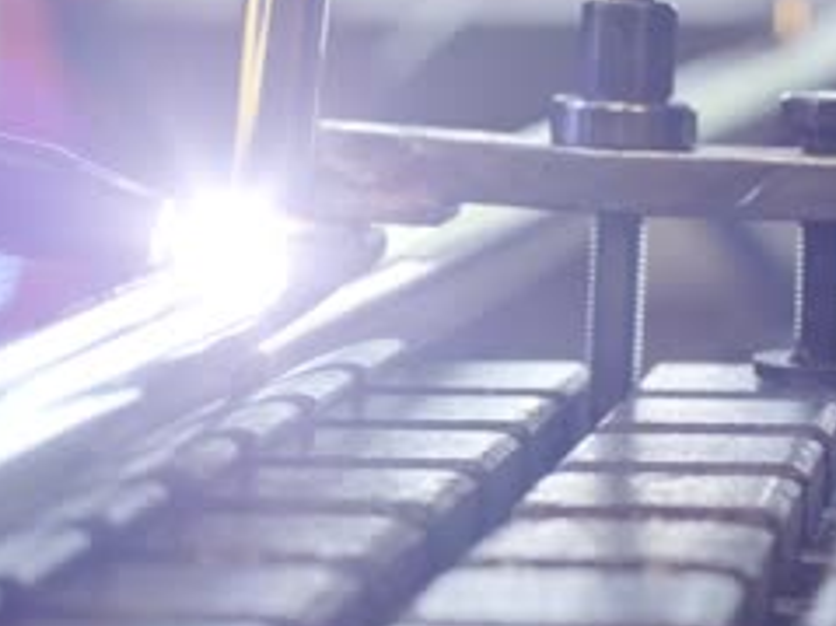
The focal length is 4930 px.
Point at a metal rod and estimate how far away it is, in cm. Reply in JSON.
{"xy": [613, 306], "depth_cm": 117.6}
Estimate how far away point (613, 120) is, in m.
1.205
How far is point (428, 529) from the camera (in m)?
0.959
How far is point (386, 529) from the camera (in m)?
0.948
